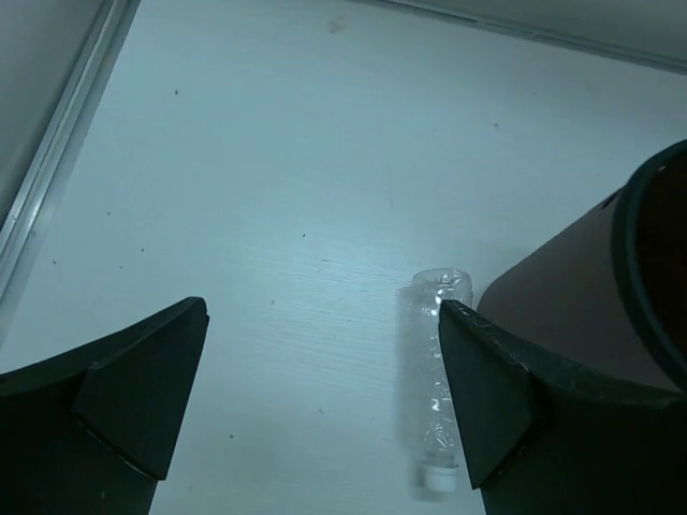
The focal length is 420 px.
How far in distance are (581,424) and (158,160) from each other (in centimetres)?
51.5

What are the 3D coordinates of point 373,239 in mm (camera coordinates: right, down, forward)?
(44, -25, 493)

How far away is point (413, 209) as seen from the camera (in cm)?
51.1

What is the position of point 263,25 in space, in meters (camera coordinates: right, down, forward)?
(-0.098, -0.324, 0.573)

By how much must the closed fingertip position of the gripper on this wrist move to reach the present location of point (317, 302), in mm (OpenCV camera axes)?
(-15, 28, 313)

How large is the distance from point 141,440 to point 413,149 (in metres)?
0.496

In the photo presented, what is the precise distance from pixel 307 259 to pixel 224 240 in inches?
3.72

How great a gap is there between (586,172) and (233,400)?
527mm

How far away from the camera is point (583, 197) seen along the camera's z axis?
545 mm

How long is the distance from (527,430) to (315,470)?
1.239ft

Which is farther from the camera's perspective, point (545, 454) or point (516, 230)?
point (516, 230)

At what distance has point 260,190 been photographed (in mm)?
496

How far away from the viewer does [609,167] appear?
1.854 feet

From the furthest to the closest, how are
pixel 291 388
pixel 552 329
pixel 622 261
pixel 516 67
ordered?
pixel 516 67 → pixel 291 388 → pixel 552 329 → pixel 622 261

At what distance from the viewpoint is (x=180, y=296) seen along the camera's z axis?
44.8 cm

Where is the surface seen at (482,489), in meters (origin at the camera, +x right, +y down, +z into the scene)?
(0.037, 0.058, 0.106)

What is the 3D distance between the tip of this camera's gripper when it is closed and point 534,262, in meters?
0.299

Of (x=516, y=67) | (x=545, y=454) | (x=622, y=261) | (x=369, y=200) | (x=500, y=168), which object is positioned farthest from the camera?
(x=516, y=67)

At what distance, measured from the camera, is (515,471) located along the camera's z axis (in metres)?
0.087

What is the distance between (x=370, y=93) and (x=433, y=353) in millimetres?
343

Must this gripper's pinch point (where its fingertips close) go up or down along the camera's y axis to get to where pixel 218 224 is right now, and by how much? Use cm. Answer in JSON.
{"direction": "up", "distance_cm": 5.8}

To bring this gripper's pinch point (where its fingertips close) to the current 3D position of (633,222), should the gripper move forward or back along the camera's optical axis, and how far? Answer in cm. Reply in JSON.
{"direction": "forward", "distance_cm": 10.5}

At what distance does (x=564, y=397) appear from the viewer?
68 millimetres

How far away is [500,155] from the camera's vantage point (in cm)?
55.1

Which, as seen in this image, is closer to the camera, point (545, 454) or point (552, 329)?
point (545, 454)

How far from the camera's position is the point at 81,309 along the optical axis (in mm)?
432
